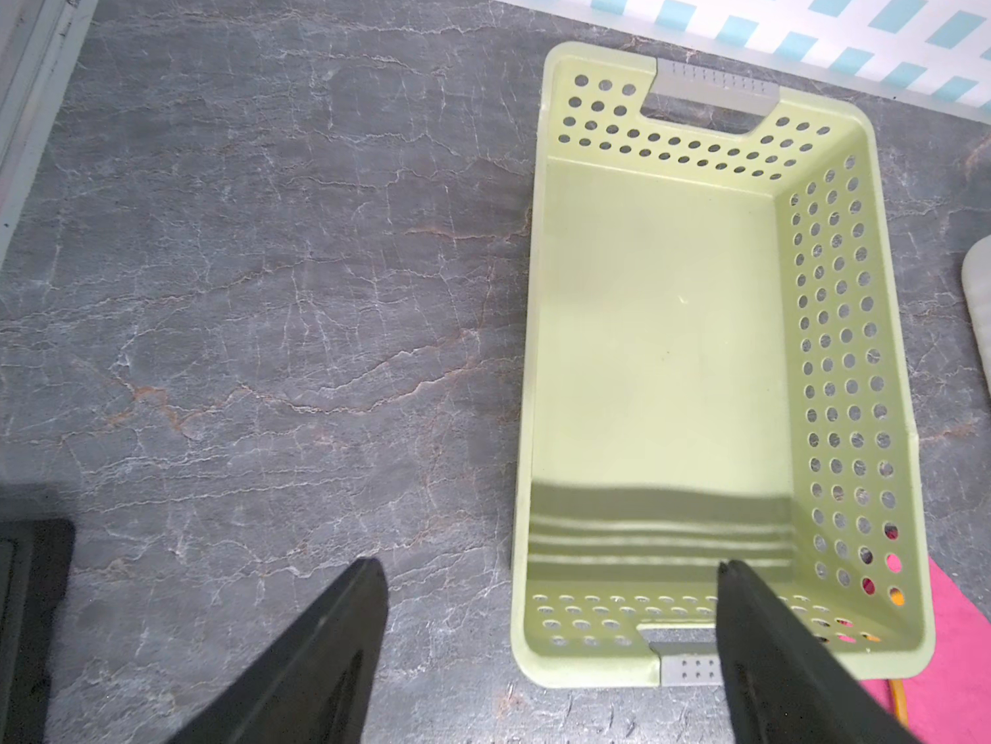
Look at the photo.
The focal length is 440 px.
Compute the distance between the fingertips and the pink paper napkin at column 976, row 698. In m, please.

approximately 0.396 m

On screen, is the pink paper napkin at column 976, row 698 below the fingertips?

yes

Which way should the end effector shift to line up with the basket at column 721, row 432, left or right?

right

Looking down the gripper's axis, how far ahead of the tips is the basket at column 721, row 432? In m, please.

approximately 0.179 m

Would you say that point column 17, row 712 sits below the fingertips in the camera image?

yes

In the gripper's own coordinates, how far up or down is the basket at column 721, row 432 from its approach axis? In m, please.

0.103 m down

